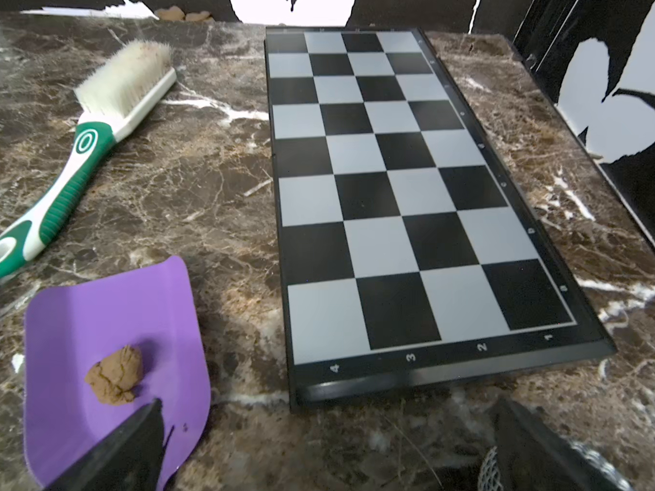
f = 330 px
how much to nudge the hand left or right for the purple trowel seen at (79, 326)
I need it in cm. Left 11.1 centimetres
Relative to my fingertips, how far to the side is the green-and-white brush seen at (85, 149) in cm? Left 15.6 centimetres
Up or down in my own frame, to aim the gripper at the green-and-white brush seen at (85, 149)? Up
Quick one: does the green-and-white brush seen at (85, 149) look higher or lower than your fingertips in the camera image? Higher
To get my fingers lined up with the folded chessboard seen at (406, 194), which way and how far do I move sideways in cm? Right 4.6 centimetres
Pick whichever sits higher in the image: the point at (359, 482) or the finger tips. The finger tips
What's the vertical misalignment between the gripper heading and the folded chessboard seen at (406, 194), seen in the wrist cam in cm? Up 2.2 centimetres
